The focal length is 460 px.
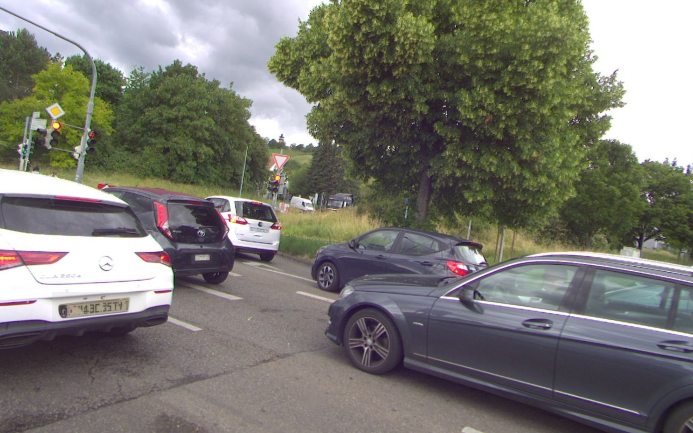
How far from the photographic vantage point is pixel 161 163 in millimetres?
58839

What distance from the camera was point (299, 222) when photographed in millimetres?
29239

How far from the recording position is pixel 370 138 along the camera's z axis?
13350 mm

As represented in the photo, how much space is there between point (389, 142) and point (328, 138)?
244 centimetres

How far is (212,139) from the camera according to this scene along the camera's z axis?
6297cm

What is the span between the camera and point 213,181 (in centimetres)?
6295

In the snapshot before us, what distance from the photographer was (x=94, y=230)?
3.60m

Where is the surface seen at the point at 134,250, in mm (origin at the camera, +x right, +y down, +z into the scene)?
(-1717, 261, 3743)

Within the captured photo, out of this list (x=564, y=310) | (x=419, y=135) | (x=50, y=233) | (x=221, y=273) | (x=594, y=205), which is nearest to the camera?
(x=50, y=233)

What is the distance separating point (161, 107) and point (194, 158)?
24.3 ft

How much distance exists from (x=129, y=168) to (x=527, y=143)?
55546 mm

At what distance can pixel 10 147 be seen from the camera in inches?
1916

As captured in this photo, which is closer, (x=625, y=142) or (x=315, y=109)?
(x=315, y=109)

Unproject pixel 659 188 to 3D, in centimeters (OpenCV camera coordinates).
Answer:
(2905, -253, 4241)

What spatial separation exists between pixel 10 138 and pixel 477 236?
4814cm

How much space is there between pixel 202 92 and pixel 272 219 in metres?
53.3

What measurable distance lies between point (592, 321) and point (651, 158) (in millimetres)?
50079

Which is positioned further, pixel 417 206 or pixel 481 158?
pixel 417 206

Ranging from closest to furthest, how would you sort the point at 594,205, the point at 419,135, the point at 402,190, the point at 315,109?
the point at 419,135 < the point at 315,109 < the point at 402,190 < the point at 594,205

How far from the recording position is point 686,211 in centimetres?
4104

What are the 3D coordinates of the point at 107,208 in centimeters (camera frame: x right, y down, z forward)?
(-207, -7, 400)

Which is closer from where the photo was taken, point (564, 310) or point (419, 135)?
point (564, 310)

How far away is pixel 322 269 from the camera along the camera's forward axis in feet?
31.0
